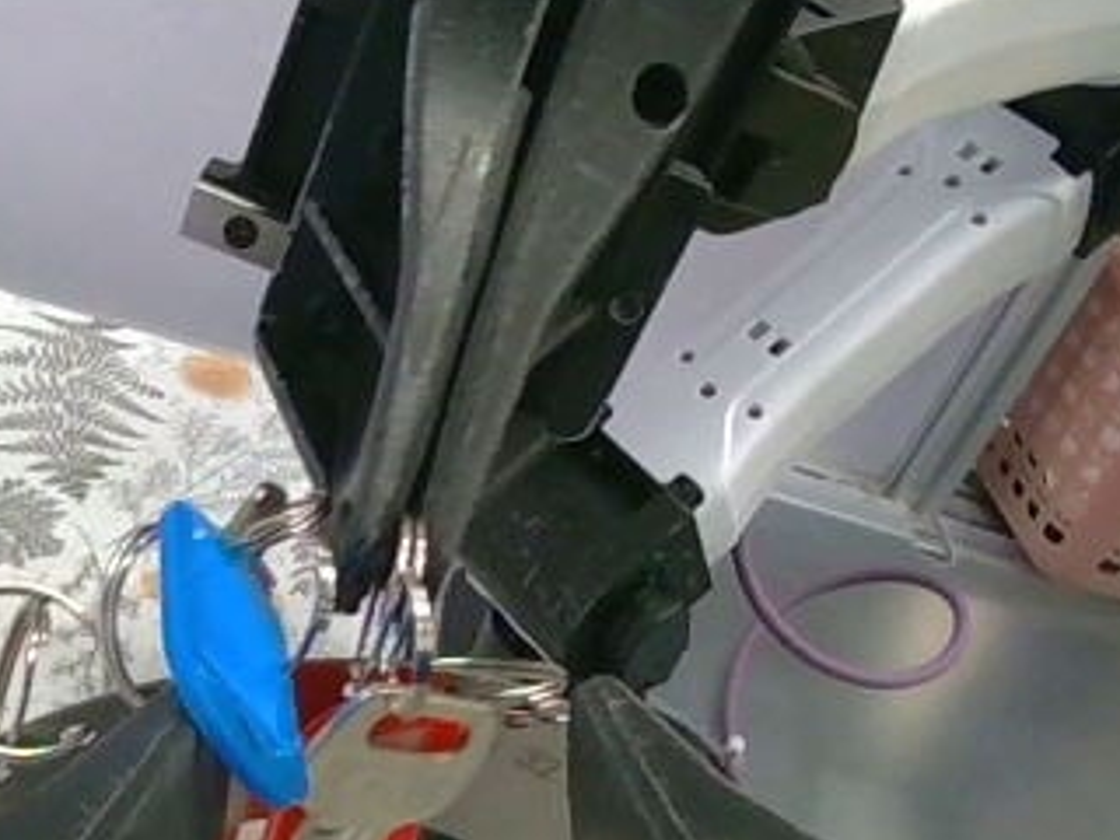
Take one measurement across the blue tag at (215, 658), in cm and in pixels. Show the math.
Actual span ≈ 1.2 cm
Endpoints: (168, 670), (280, 642)
Apparent span = √((280 - 168)² + (670 - 642)²) = 115 px
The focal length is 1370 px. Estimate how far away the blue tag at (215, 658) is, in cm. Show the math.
Distance from the camera = focal length · actual span / apparent span = 1370 · 1.2 / 115 = 14.3 cm
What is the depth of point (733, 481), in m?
0.47
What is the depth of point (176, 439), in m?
0.68
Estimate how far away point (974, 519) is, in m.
0.85
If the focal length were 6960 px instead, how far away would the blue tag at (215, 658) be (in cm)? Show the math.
Distance from the camera = focal length · actual span / apparent span = 6960 · 1.2 / 115 = 72.6 cm
